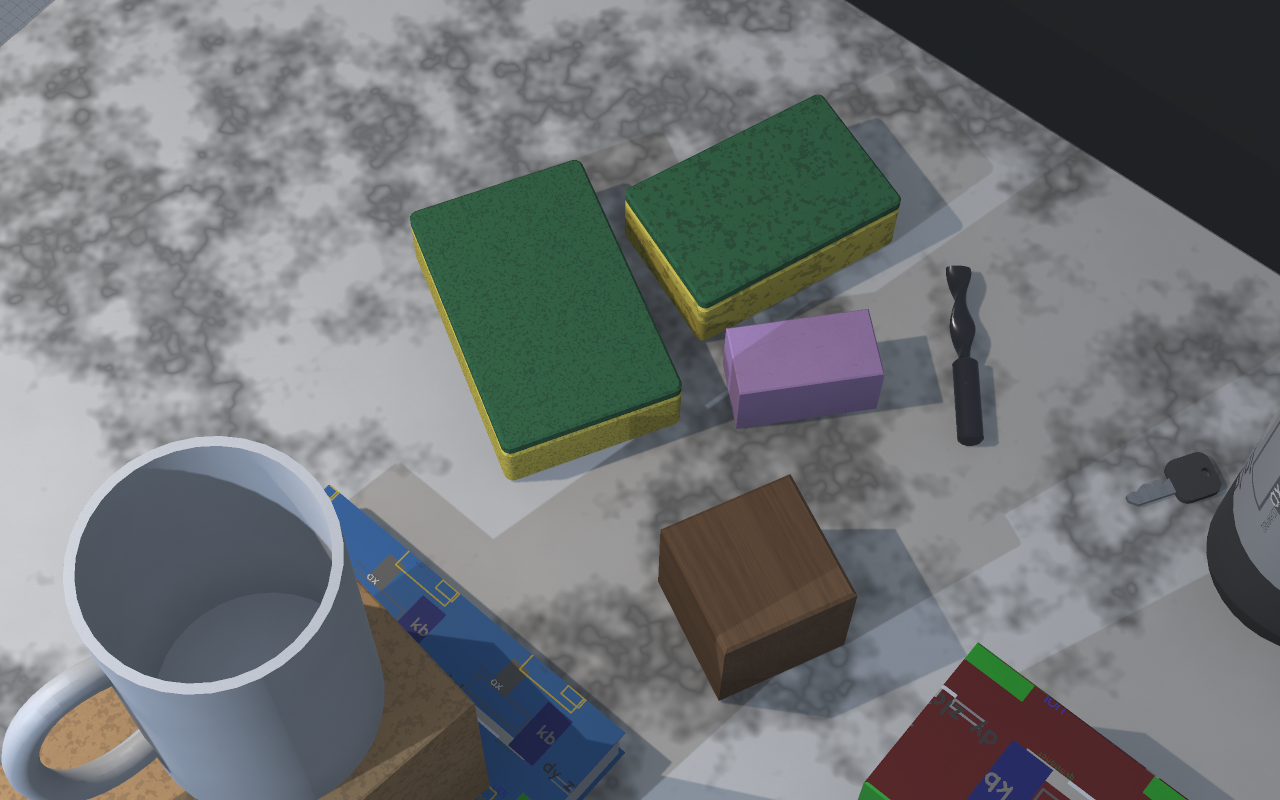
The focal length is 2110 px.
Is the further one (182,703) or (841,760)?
(841,760)

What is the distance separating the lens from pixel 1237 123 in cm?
127.6

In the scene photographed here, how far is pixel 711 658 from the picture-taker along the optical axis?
2.492 feet

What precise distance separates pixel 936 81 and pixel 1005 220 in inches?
2.91

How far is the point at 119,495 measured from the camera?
574 millimetres

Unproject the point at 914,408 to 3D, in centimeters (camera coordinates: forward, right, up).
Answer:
(83.6, 10.9, -0.3)

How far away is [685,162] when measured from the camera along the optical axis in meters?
0.85

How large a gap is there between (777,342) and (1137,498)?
152 mm

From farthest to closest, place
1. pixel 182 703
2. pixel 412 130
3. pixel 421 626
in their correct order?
1. pixel 412 130
2. pixel 421 626
3. pixel 182 703

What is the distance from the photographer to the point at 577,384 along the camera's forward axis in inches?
31.66

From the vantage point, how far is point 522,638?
79.0 centimetres

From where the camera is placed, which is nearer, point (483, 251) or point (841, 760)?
point (841, 760)

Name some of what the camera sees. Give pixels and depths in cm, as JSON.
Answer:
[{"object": "sponge", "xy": [546, 319], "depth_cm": 81.7}, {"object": "key", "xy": [1181, 482], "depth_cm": 81.9}]

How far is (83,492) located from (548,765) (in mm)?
217

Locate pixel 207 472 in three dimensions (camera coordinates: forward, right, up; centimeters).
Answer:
(58.9, -12.1, -2.0)

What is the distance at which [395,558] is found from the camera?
77.9 centimetres

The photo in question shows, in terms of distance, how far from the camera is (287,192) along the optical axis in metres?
0.88

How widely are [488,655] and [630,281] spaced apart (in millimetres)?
161
